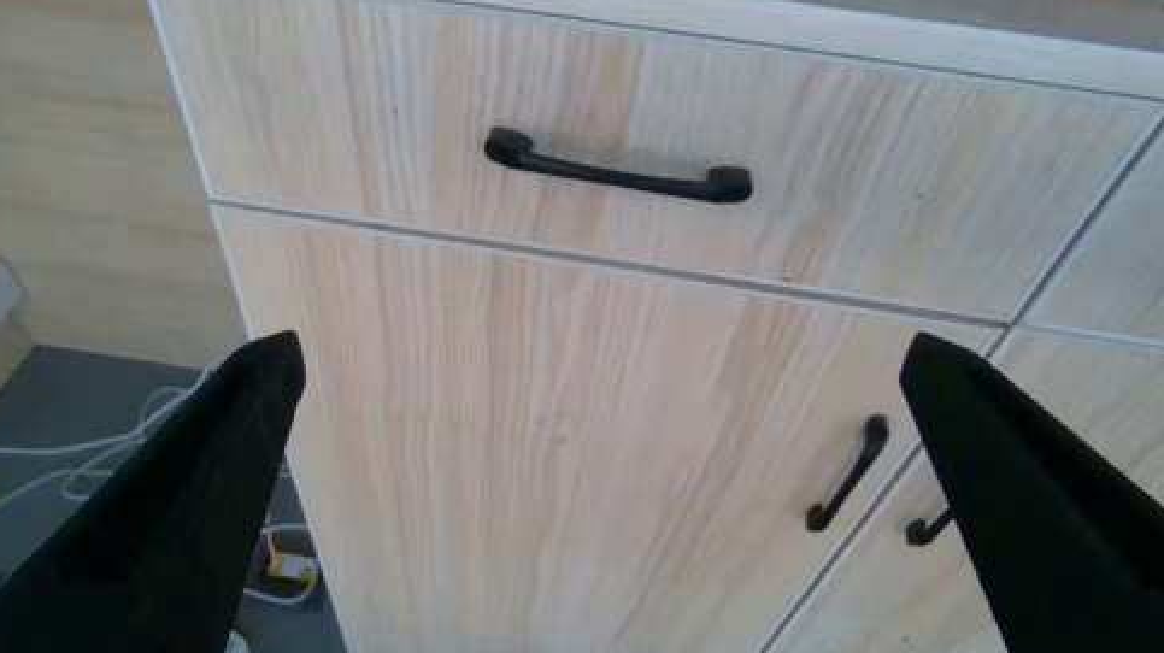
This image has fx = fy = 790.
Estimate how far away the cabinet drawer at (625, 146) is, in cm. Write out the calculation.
True span ≈ 44.6 cm
Edges: (179, 84), (1088, 211)
Span in pixels = √((1088 - 179)² + (211 - 84)²) = 918 px
Distance from the camera = focal length × true span / span in pixels = 790 × 44.6 / 918 = 38.4 cm
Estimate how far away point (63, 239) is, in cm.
102.4
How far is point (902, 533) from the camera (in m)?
0.586
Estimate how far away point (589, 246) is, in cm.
42.8
